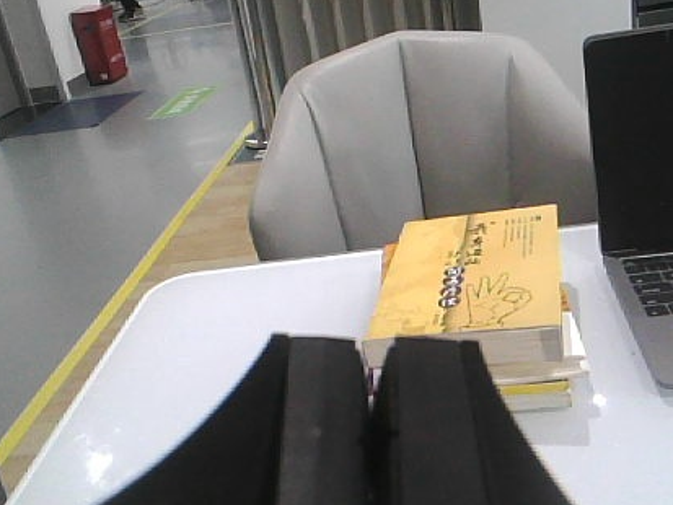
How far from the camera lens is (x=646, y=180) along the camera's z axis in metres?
0.723

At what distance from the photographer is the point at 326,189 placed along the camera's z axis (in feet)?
3.613

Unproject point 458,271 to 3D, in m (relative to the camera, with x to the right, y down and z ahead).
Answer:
(0.101, 0.015, 0.657)

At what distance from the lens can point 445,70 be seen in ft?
3.580

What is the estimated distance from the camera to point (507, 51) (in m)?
1.082

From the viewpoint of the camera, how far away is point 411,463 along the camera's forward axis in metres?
0.085

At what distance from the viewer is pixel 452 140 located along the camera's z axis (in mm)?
1103

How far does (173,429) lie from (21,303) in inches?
89.72

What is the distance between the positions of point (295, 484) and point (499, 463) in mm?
22

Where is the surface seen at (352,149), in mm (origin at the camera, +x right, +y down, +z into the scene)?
(23, -144, 1103)

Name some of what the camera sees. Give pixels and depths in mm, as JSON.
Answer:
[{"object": "stacked books", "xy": [479, 287], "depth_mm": 623}]

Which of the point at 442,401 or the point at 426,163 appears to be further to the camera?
the point at 426,163

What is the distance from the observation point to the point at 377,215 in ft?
3.691

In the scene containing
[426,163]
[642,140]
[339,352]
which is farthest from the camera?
[426,163]

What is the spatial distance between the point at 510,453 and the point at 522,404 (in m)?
0.512

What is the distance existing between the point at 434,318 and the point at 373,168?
1.777 ft

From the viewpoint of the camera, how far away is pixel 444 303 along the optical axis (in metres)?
0.613

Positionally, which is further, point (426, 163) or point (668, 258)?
point (426, 163)
